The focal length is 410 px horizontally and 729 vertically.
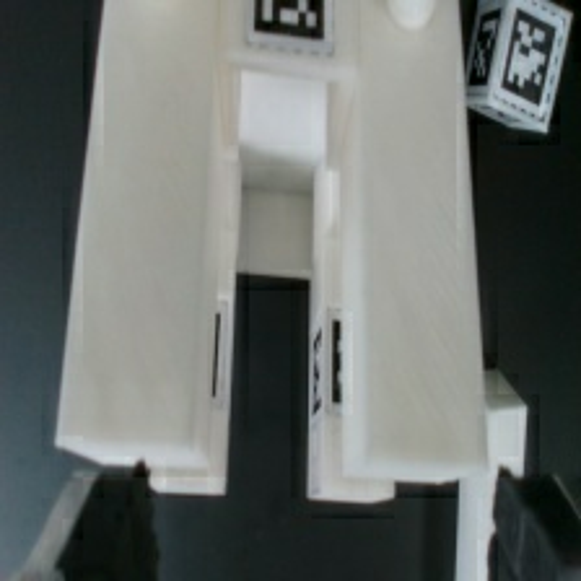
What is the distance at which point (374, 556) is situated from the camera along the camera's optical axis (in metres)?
0.252

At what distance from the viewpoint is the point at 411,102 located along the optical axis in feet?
0.380

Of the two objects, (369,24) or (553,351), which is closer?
(369,24)

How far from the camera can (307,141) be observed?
0.568ft

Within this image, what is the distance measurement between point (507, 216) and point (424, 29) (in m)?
0.136

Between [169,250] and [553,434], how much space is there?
0.244m

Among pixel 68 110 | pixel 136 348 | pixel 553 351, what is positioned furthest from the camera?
pixel 553 351

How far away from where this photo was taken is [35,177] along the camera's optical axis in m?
0.210

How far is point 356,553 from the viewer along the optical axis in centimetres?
25.1

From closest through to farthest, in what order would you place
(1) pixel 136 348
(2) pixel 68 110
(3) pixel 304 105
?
(1) pixel 136 348 → (3) pixel 304 105 → (2) pixel 68 110

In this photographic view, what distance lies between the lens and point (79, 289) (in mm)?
99

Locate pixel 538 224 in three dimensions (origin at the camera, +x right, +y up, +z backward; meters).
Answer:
(0.135, 0.019, -0.229)

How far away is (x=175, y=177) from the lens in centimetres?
10.5

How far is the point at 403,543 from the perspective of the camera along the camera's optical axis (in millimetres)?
252

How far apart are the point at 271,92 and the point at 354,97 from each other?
38mm

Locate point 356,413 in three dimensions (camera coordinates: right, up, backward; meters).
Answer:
(0.016, -0.018, -0.105)

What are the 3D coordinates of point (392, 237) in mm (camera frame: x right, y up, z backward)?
(26, 7, -110)

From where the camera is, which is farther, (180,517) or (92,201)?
(180,517)

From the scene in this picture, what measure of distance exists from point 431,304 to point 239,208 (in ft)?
0.360

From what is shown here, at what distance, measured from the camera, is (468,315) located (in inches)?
4.21

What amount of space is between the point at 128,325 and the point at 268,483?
15.6 centimetres

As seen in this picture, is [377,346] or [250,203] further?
[250,203]
